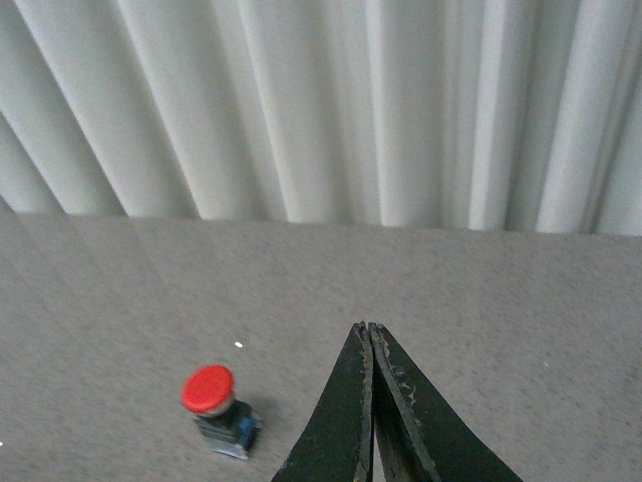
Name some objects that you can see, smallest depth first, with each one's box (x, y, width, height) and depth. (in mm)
1. small jar with red lid: [183, 366, 78, 94], 298 mm
2. white curtain: [0, 0, 642, 235], 440 mm

